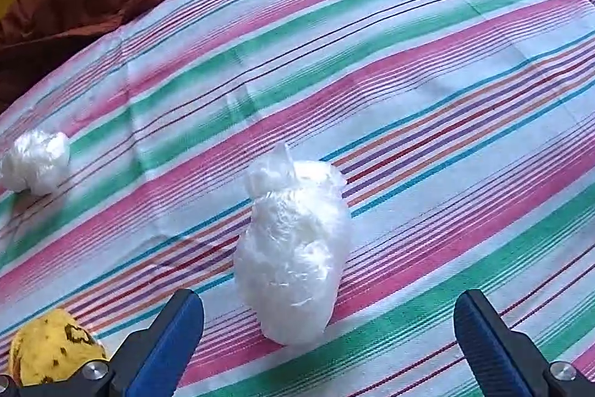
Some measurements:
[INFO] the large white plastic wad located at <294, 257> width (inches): 1.6
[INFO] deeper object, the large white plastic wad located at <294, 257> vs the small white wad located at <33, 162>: small white wad
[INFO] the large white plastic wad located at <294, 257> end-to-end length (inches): 2.8
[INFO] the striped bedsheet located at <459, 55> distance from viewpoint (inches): 7.8
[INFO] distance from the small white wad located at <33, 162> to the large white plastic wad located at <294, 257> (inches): 7.4
